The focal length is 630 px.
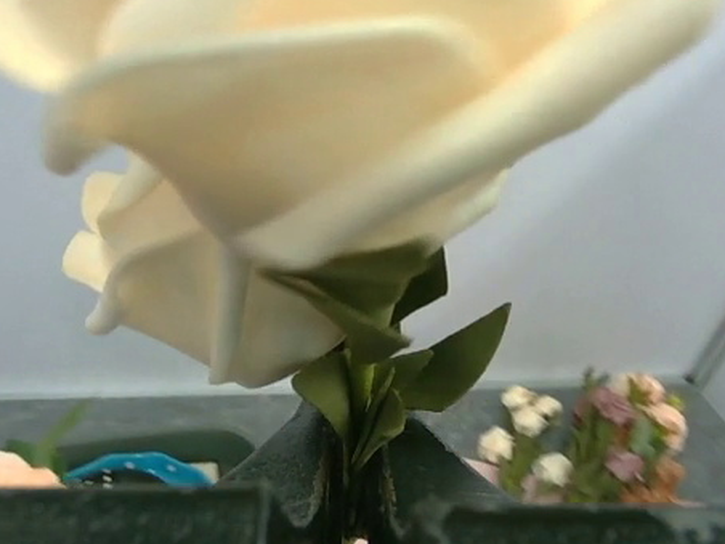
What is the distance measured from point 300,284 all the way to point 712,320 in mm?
1105

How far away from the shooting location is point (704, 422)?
3.209 feet

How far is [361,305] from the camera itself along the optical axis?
0.312 ft

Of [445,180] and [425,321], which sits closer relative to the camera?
[445,180]

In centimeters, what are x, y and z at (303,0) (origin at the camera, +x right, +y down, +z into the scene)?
(-0.7, -3.1, 7.2)

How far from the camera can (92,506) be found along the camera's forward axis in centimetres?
3.3

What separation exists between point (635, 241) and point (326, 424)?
2.877 ft

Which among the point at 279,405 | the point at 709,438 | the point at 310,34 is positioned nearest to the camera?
the point at 310,34

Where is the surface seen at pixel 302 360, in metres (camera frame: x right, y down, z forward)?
(-0.010, 0.015, 0.107)

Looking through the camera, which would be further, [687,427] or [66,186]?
[687,427]

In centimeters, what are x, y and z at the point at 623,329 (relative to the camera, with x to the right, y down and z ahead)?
(41.3, 9.2, 98.6)

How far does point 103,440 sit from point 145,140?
68.0 centimetres

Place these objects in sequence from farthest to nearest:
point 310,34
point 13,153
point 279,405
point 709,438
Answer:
point 709,438 → point 279,405 → point 13,153 → point 310,34

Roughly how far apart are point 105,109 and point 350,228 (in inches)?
1.28

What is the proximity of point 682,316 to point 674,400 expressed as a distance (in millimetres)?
136

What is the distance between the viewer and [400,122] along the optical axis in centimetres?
7.4

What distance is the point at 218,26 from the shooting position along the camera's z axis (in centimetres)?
7.2

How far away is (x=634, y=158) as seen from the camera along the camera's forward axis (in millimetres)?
803

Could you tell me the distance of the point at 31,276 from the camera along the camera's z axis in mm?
713

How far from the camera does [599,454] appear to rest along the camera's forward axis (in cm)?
79.9

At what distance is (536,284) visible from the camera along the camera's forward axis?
889mm

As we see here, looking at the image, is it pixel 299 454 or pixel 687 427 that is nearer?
pixel 299 454

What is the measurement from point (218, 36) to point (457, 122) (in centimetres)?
2.9
